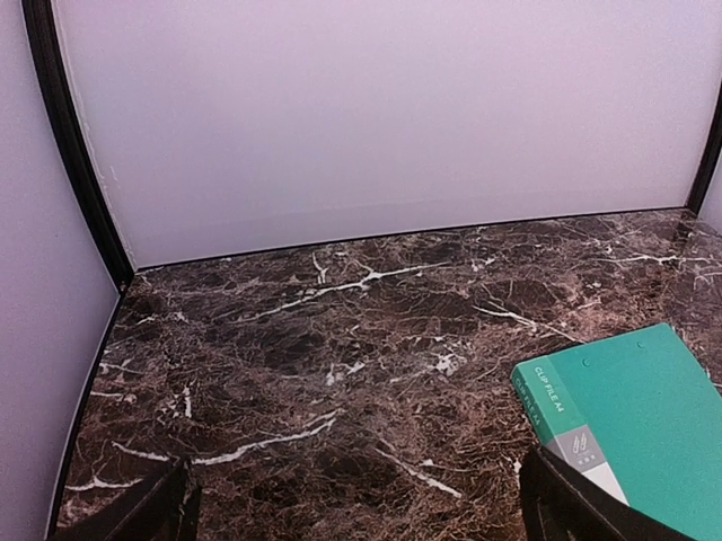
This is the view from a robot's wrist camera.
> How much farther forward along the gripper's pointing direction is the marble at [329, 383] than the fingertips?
around 22.9cm
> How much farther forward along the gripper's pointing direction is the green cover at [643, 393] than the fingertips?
around 16.0cm
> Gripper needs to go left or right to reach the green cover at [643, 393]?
right
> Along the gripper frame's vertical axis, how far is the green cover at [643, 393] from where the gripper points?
14.4cm down
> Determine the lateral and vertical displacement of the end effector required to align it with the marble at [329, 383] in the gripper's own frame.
2.4cm to the left, then 16.3cm down
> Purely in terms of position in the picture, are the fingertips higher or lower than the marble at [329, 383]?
lower
